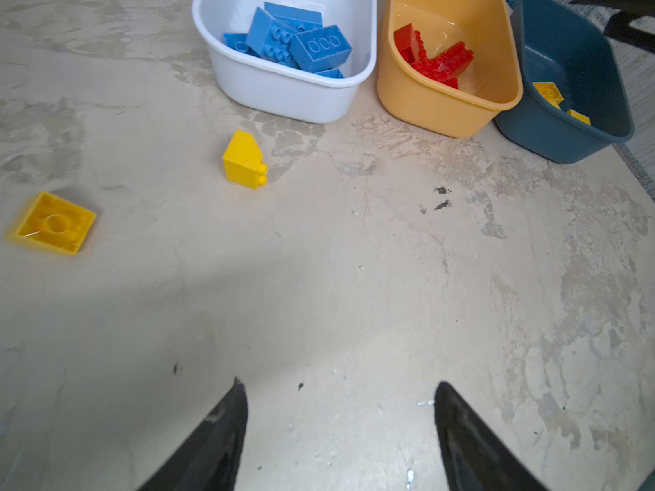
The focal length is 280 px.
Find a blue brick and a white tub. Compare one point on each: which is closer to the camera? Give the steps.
Blue brick: at (319, 48), depth ≈ 28.5 cm
White tub: at (278, 89), depth ≈ 25.0 cm
Compare the depths: 25.0 < 28.5
Closer: white tub
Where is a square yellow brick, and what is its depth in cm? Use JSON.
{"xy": [51, 226], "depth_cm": 18.8}
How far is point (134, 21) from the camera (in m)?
0.290
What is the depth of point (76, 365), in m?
0.180
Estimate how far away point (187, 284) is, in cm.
21.4
